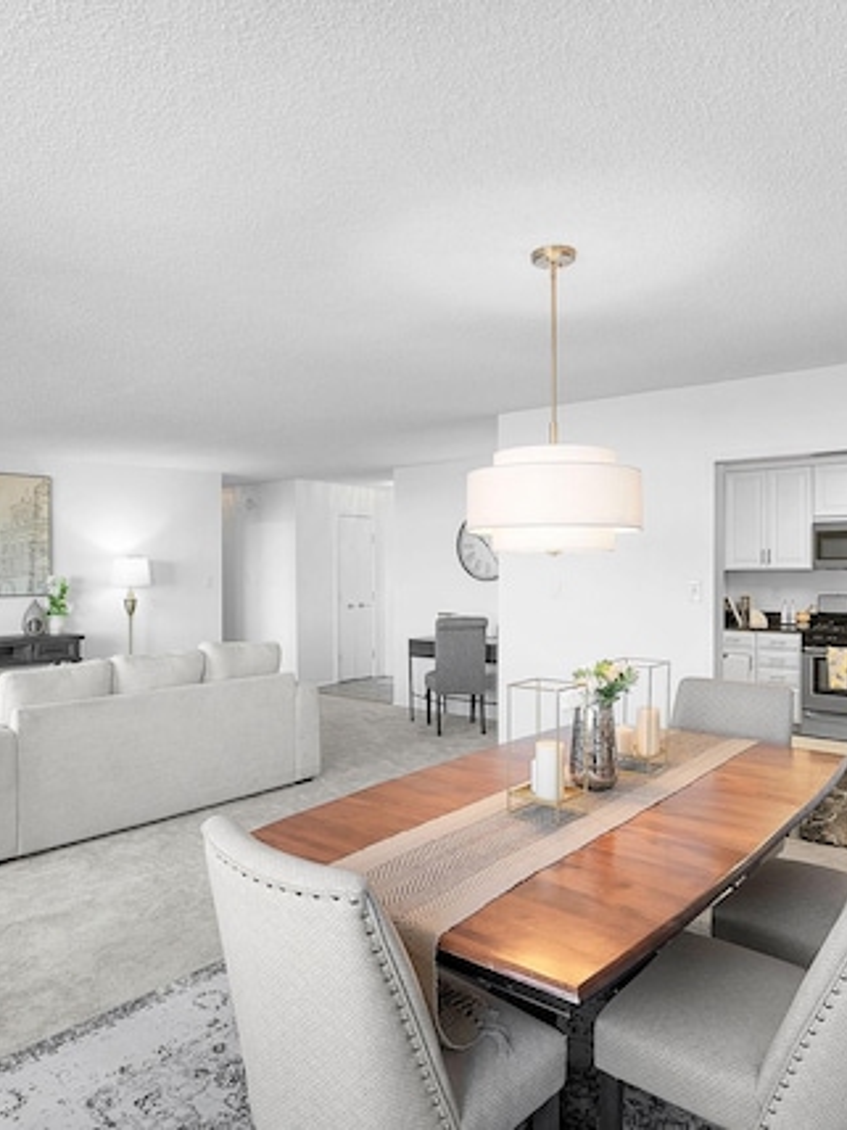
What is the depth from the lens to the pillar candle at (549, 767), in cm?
226.0
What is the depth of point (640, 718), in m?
2.812
